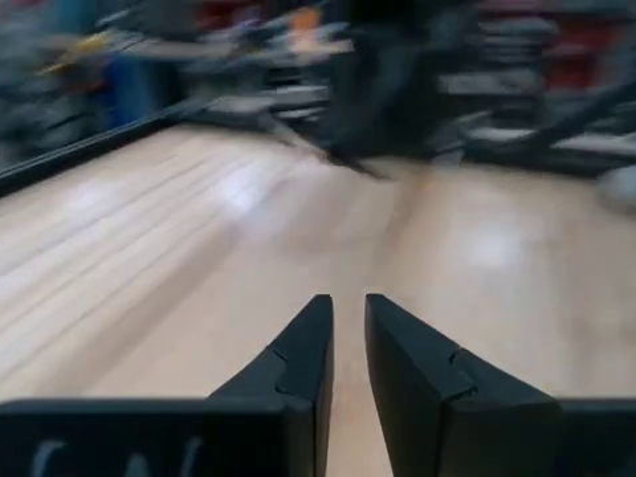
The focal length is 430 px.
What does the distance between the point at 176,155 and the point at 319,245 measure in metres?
0.283

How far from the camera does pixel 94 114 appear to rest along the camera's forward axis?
2.785 meters

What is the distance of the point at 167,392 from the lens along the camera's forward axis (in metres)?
0.226

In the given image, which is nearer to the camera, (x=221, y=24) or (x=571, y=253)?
(x=571, y=253)

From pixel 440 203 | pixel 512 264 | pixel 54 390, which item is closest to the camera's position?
pixel 54 390

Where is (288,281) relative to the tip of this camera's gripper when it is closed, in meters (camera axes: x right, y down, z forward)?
(-0.031, 0.012, 0.206)

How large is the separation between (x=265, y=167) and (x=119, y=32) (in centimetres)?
221.3

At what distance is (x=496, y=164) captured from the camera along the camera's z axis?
52.6 centimetres

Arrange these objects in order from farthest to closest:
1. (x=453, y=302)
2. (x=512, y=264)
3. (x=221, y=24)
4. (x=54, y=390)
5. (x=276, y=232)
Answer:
(x=221, y=24)
(x=276, y=232)
(x=512, y=264)
(x=453, y=302)
(x=54, y=390)

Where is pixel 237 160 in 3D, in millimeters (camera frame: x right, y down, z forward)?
(-99, -96, 529)

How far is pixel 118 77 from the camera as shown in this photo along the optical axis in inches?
111.77

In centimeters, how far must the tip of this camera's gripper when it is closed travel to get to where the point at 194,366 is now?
16.4

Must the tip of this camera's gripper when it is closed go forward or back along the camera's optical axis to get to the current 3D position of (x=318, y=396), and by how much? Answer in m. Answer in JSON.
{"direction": "back", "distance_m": 0.047}

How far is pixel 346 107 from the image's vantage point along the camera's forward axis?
0.821ft

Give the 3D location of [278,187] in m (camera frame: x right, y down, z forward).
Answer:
(-0.042, -0.055, 0.462)

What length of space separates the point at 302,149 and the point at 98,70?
2.757 m

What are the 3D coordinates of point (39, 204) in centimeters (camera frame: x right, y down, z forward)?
(-27.6, -3.4, 41.8)

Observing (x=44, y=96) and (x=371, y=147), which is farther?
(x=44, y=96)

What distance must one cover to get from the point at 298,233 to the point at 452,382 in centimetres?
31.7

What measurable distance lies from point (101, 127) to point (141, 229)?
2.892 meters

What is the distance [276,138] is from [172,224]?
26.7 centimetres

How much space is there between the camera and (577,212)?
421 mm

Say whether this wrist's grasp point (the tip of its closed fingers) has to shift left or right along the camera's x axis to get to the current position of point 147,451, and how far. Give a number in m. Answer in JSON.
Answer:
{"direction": "left", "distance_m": 0.022}

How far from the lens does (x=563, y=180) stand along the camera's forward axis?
490 mm

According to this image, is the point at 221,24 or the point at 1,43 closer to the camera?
the point at 221,24

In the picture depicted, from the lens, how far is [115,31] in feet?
7.339

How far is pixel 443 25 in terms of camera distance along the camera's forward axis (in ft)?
0.964
